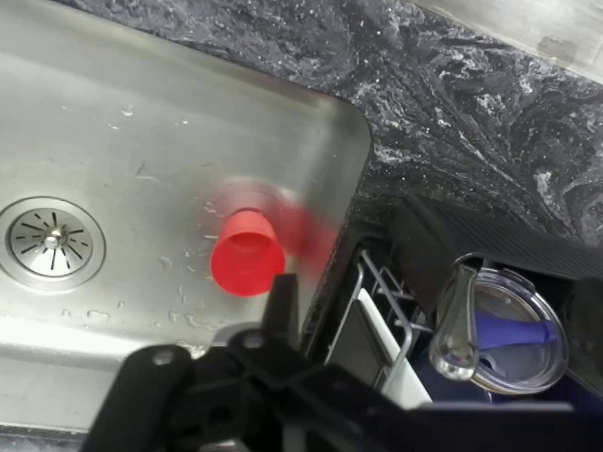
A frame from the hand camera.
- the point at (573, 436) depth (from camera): 85 millimetres
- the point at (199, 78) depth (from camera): 530 millimetres
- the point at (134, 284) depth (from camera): 616 millimetres
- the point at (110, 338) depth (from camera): 629 millimetres
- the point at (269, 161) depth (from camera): 572 millimetres
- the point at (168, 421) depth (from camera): 94 millimetres
